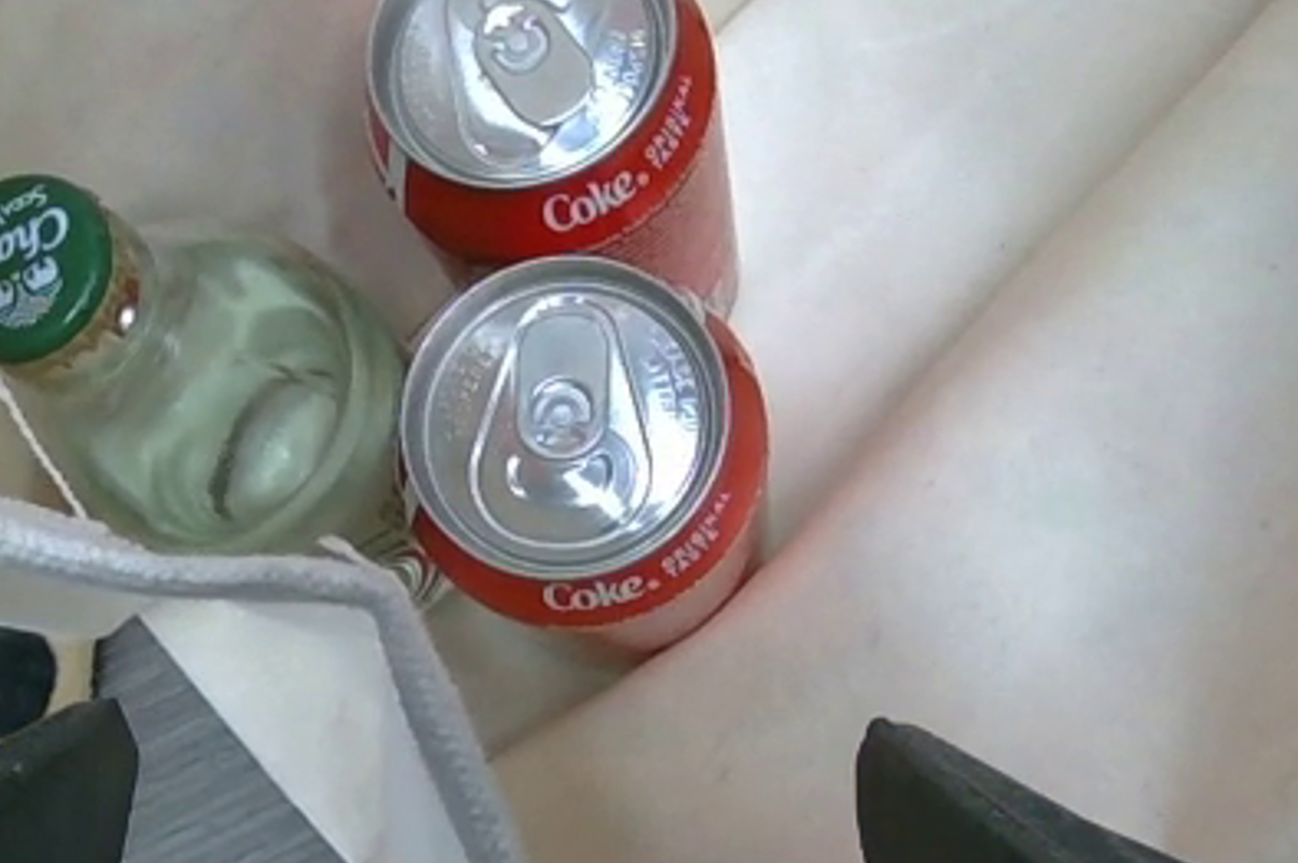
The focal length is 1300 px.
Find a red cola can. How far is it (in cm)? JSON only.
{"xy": [545, 110], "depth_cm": 21.5}
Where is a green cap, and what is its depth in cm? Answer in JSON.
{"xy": [24, 258], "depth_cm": 17.1}
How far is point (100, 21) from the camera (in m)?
0.205
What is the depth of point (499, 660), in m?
0.320
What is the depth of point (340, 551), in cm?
23.3
